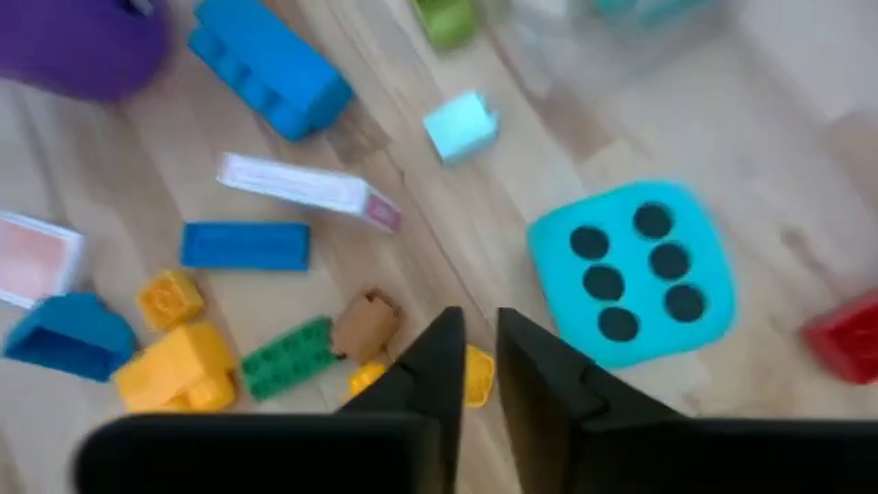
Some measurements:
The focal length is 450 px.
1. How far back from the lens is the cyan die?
19.7 cm
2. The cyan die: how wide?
7.8 cm
